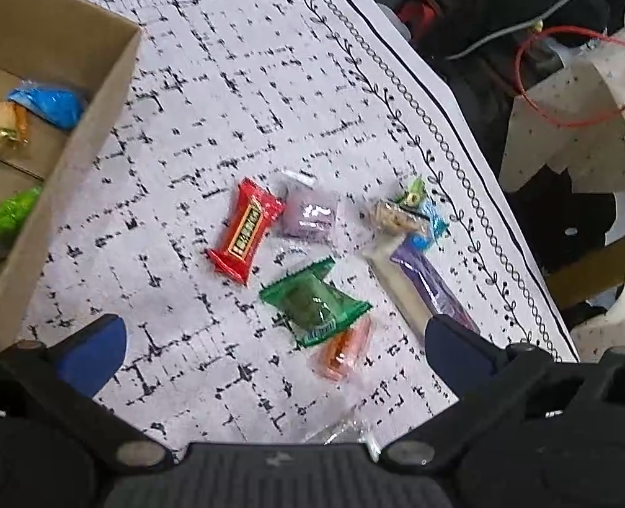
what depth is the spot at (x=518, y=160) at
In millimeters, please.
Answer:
about 777 millimeters
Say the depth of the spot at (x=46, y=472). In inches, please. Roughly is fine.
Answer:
about 2 inches
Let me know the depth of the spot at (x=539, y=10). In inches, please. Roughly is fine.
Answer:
about 24 inches
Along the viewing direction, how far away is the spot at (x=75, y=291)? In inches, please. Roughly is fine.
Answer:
about 10 inches
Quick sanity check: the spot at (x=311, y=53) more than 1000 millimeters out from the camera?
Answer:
no
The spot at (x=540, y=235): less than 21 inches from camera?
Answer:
no
